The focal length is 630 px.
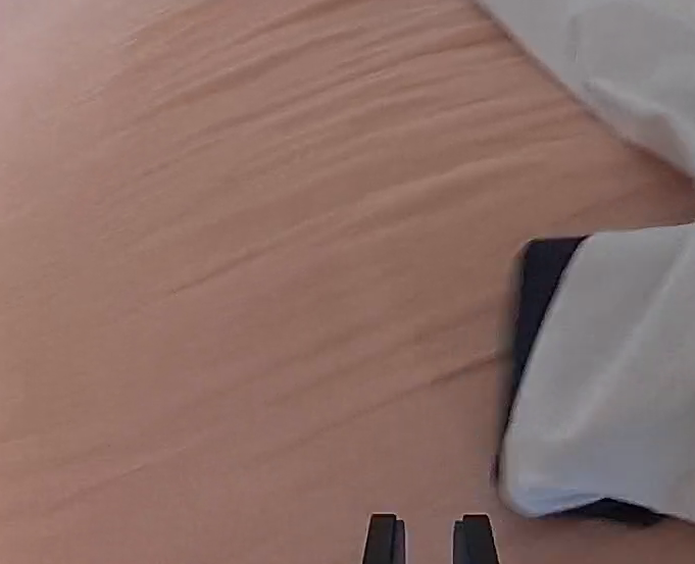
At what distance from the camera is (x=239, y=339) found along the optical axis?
7.99 inches

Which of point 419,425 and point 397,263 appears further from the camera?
point 397,263

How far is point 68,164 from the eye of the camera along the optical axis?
0.318m

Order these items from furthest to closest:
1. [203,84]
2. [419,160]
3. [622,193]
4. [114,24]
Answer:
[114,24] > [203,84] > [419,160] > [622,193]

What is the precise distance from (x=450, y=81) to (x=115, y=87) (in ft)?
0.710

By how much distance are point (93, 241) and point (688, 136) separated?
0.804ft

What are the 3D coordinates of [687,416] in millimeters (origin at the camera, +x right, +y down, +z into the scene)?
(68, 26, 110)

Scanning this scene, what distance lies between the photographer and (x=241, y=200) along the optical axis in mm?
250

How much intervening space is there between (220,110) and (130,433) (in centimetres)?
17.6

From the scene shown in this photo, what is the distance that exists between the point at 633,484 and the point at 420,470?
60 mm

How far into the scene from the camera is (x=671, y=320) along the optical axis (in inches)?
4.78

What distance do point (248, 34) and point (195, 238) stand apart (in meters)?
0.178

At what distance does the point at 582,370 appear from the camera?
12.5 cm

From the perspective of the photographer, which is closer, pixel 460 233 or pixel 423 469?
pixel 423 469

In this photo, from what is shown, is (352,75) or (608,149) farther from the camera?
(352,75)

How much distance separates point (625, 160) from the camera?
0.214m

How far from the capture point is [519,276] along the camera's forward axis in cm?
18.3

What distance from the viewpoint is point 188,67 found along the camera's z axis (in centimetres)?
35.1

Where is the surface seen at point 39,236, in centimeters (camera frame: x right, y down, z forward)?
(-15.2, -2.6, 28.1)

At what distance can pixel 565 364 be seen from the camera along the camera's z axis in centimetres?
12.8

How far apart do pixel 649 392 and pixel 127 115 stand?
1.022 ft

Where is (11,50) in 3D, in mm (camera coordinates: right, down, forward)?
(-319, -225, 501)

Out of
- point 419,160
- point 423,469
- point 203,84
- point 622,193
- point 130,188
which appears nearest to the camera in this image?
point 423,469
